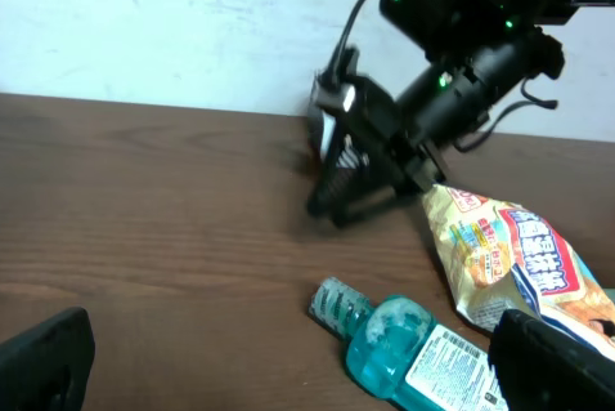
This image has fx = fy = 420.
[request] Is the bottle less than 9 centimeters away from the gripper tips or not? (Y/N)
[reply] N
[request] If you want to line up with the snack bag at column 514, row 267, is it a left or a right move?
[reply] right
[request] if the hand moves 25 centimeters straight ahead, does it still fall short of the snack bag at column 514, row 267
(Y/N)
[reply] N
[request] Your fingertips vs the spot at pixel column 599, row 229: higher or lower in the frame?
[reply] lower
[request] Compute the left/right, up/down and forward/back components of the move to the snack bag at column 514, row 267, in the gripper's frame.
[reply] right by 17.5 centimeters; down by 12.8 centimeters; forward by 19.3 centimeters
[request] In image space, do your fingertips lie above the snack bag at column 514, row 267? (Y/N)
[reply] N
